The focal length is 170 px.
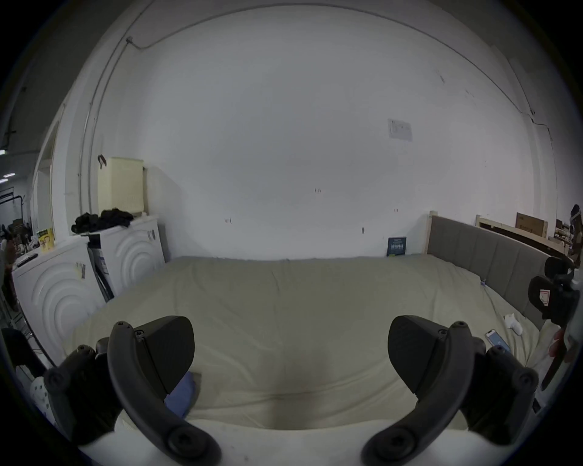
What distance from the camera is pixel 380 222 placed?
118.5cm

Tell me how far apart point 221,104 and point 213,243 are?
1101mm

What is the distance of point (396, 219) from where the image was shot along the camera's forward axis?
1173mm

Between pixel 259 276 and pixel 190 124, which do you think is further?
pixel 190 124

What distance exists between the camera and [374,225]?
1.192 m

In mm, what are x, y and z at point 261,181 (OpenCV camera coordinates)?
(-208, -362, 1149)

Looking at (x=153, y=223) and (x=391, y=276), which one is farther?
(x=153, y=223)

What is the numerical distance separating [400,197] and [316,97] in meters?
0.977

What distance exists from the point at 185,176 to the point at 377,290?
150.3 centimetres

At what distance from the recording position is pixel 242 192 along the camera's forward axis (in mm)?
1169

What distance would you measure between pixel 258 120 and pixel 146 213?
1288 mm

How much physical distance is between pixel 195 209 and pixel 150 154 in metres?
0.746

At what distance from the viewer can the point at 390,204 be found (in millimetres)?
1151

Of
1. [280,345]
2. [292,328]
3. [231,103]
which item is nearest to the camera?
[280,345]

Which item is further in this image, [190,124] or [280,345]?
[190,124]

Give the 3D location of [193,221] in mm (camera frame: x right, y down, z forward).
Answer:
(-780, -99, 1231)

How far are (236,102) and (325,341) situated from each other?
4.995ft

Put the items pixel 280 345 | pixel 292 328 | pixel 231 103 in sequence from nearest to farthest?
pixel 280 345
pixel 292 328
pixel 231 103

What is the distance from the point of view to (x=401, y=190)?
1.121 metres

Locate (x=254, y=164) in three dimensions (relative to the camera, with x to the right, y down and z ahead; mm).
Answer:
(-255, -483, 1121)

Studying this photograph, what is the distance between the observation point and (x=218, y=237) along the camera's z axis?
4.105ft

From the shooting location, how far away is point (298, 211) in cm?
118.8

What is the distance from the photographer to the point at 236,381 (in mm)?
324
